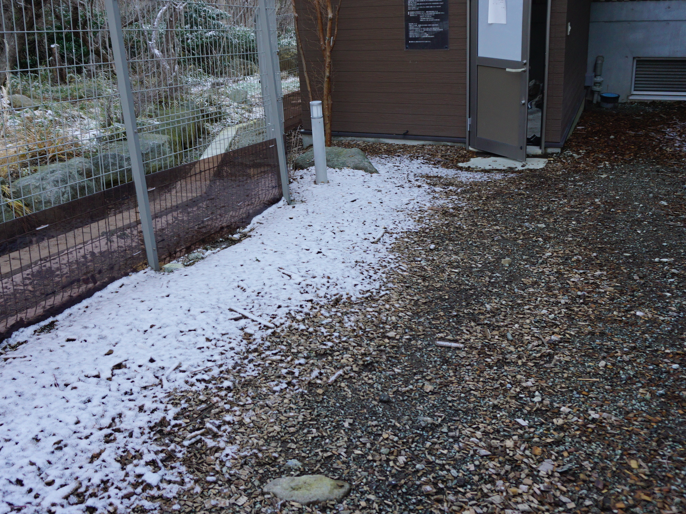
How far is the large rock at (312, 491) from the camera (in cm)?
223.0
